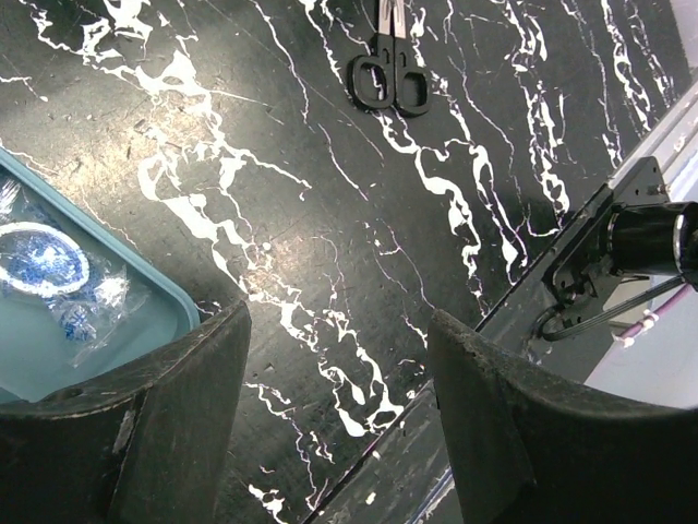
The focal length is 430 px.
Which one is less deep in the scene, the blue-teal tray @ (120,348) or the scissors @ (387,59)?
The blue-teal tray.

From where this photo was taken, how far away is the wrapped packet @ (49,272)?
Estimated at 173 millimetres.

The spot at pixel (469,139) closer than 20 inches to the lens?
Yep

